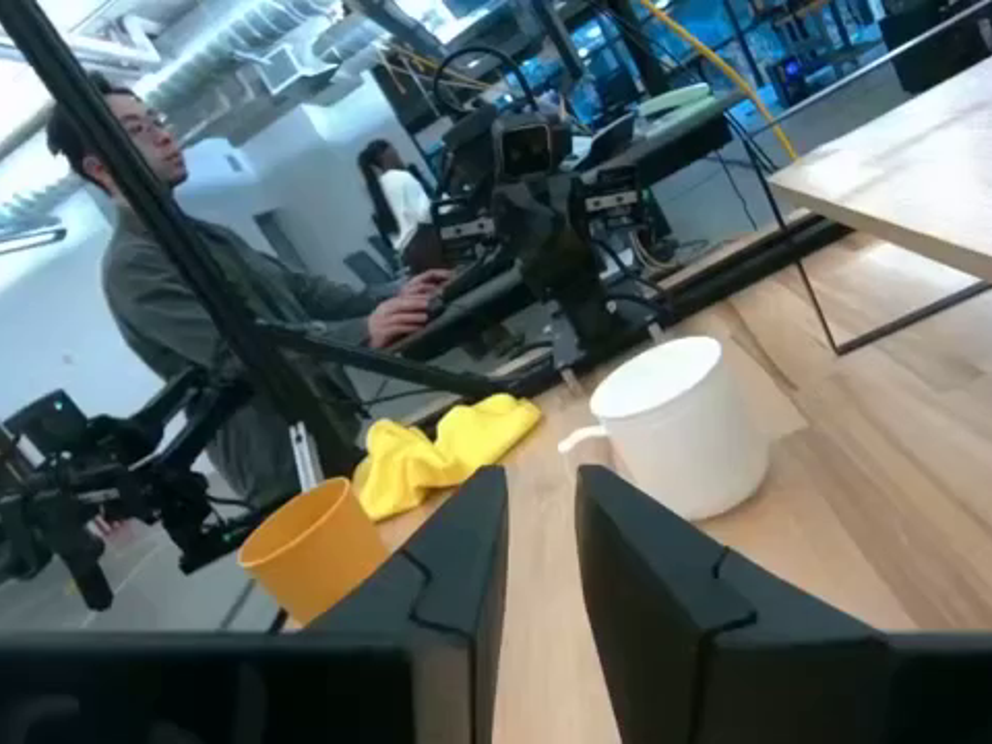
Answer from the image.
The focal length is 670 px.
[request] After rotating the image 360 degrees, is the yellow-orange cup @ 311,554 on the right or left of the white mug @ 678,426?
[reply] left
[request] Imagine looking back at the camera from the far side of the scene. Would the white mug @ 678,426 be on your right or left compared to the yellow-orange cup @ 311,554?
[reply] left
